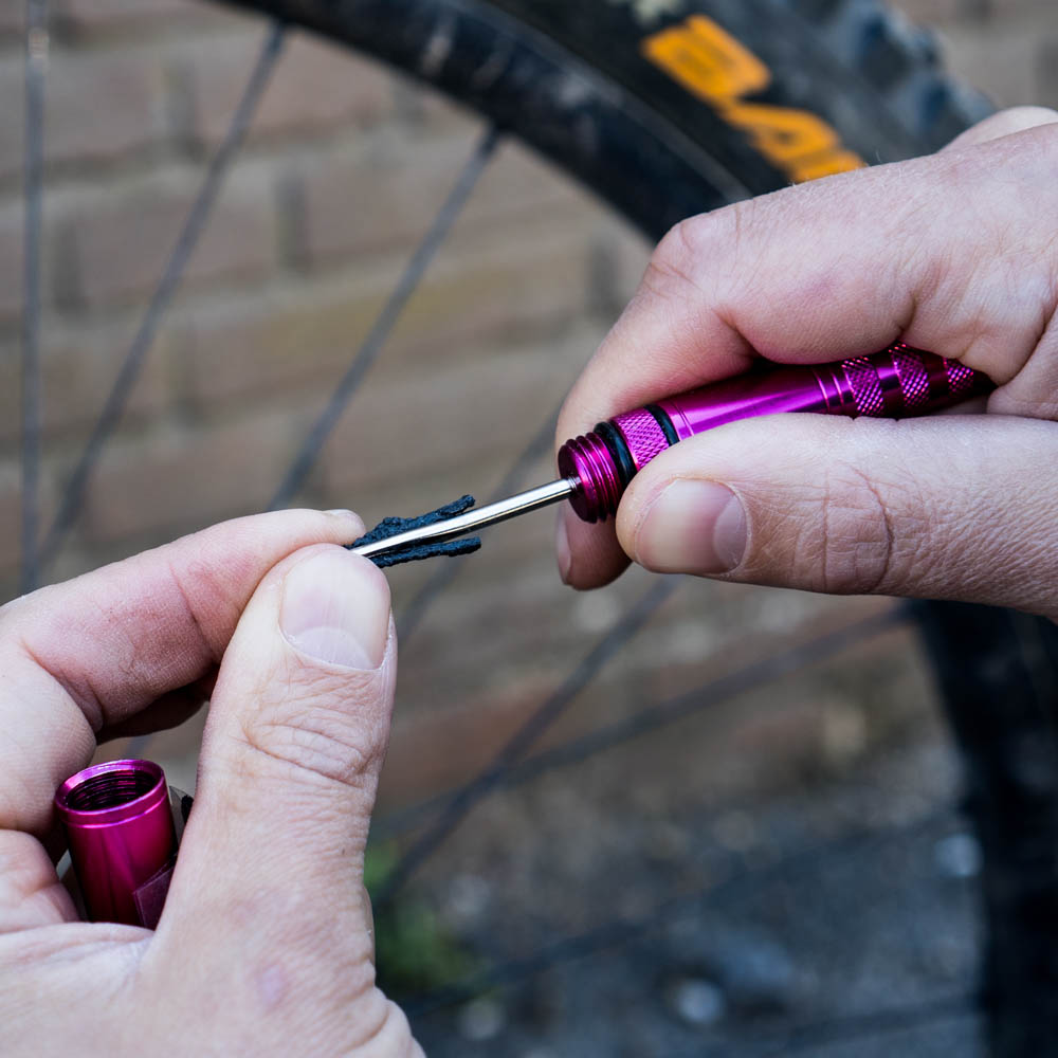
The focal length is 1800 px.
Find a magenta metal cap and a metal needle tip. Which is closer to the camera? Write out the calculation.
Magenta metal cap: at (119, 839), depth ~ 23.8 cm
Metal needle tip: at (475, 517), depth ~ 26.5 cm
Depths: 23.8 < 26.5
Answer: magenta metal cap
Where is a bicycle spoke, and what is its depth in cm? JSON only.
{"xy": [669, 911], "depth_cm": 50.4}
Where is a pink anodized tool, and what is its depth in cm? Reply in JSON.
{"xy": [708, 411], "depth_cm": 26.5}
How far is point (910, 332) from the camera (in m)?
0.264
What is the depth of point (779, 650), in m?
0.582
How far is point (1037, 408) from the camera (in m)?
0.263
